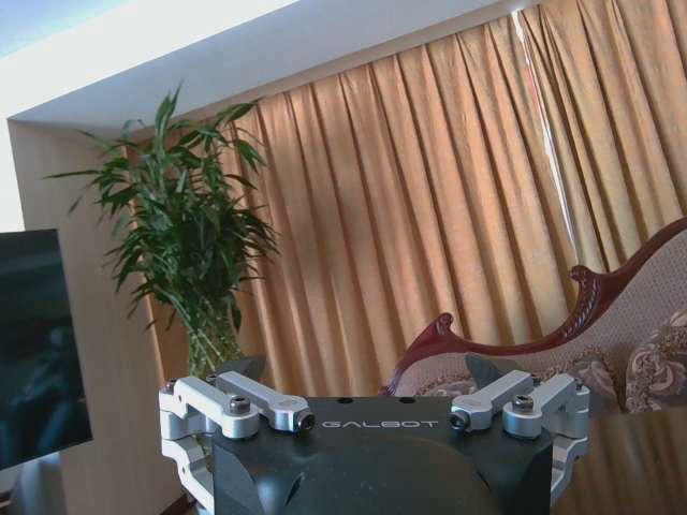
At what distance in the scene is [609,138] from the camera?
2161 mm

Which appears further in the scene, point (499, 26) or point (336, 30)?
point (499, 26)

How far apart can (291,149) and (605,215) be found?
175.8 centimetres

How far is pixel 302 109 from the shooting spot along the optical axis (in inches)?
99.44

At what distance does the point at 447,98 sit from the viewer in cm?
233.8

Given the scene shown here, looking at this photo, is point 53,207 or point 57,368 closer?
point 57,368

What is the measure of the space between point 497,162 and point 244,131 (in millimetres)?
1488

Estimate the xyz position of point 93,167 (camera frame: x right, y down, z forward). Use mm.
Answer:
(-1439, -547, 2400)

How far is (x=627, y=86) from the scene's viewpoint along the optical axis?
215.6 centimetres

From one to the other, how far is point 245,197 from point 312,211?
44.2cm

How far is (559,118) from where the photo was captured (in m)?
2.198

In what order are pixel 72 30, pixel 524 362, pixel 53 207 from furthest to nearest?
pixel 53 207 → pixel 72 30 → pixel 524 362

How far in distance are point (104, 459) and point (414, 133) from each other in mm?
2381

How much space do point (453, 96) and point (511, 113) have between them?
32.6 cm

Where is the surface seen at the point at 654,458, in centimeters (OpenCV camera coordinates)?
(33.1, 21.0, 45.0)

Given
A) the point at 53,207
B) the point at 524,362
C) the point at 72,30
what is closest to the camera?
the point at 524,362

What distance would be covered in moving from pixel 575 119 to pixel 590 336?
1218 millimetres

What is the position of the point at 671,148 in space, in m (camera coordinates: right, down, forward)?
(1.636, -0.577, 2.103)

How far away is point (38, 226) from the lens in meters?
2.080

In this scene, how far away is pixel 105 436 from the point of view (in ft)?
7.138

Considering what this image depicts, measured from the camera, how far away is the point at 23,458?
1.636 meters

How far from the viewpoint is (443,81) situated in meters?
2.347

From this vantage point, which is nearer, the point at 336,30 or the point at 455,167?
the point at 336,30
